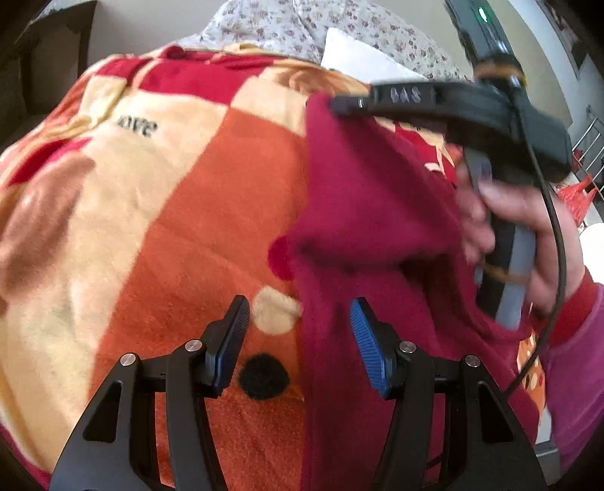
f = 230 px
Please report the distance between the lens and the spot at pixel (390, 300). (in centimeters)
15.2 centimeters
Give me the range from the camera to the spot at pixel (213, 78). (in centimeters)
18.0 centimeters
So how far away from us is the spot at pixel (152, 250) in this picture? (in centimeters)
11.5 centimeters
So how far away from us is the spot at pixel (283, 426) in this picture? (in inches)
4.0 inches
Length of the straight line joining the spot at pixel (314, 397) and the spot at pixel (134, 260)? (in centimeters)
12.8 centimeters
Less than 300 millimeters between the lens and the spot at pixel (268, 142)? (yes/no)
Yes
